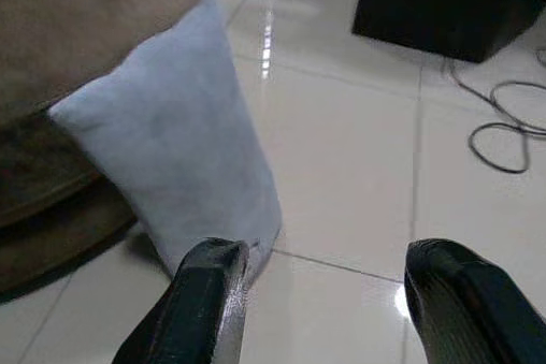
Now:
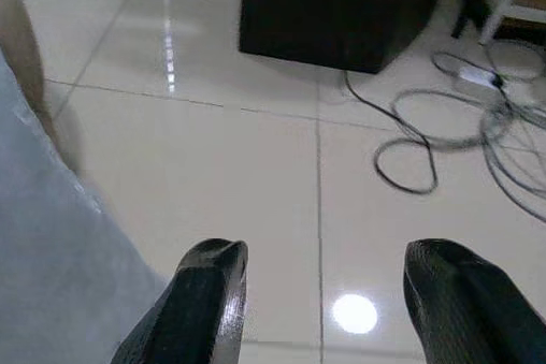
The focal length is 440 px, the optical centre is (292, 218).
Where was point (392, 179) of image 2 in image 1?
[485, 157]
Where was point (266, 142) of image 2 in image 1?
[371, 113]
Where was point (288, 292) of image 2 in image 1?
[382, 238]
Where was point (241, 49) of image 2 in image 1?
[353, 31]
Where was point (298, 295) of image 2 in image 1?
[390, 242]
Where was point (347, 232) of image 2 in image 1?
[439, 197]
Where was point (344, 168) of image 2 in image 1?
[440, 142]
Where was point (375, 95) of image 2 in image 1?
[476, 82]
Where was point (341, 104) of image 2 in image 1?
[442, 87]
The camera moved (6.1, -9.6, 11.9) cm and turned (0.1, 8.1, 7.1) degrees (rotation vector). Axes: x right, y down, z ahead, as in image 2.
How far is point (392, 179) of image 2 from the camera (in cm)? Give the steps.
In image 1: (485, 157)
Lens distortion: small
With the camera's turn undone = (485, 157) rotated by (-0.1, -8.1, -7.1) degrees = (406, 142)
Disparity in y = 142 - 179 = -37 px
Pixels from centre = 142 - 218 = -76 px
Depth = (focal length * move down - pixels from centre * move ahead) / disparity = (440 * (-9.6) - (-76) * 11.9) / (-37) = (-4224 - (-904.4)) / (-37) = -3319.6 / (-37) = 89.7 cm
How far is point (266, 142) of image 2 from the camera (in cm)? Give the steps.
In image 1: (371, 113)
Lens distortion: small
With the camera's turn undone = (371, 113) rotated by (-0.1, -8.1, -7.1) degrees = (295, 110)
Disparity in y = 110 - 142 = -32 px
Pixels from centre = 110 - 218 = -108 px
Depth = (focal length * move down - pixels from centre * move ahead) / disparity = (440 * (-9.6) - (-108) * 11.9) / (-32) = (-4224 - (-1285.2)) / (-32) = -2938.8 / (-32) = 91.8 cm
